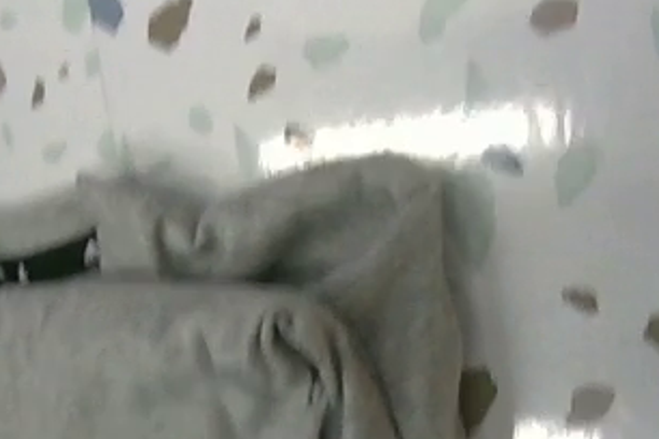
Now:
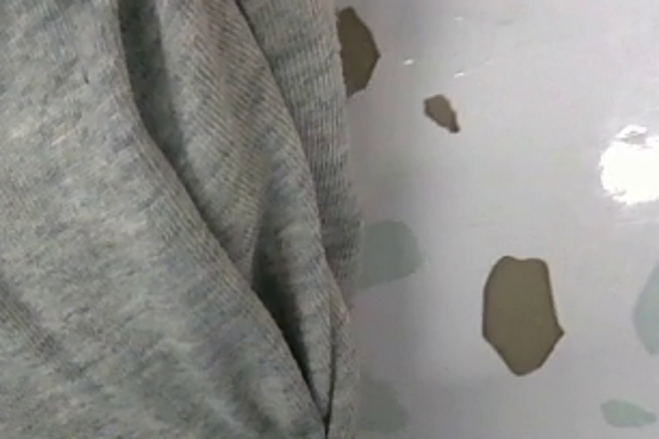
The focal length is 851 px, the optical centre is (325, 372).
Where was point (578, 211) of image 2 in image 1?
out of view
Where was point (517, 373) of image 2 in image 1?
out of view
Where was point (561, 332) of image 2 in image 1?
out of view
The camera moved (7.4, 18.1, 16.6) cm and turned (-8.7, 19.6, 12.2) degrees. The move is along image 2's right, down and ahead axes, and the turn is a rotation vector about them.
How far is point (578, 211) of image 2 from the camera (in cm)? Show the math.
Same point in image 1: out of view, so can't triangulate
Depth by eye ~ 12.5 cm
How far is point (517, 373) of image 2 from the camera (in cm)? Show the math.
Same point in image 1: out of view, so can't triangulate
Depth by eye ~ 14.0 cm
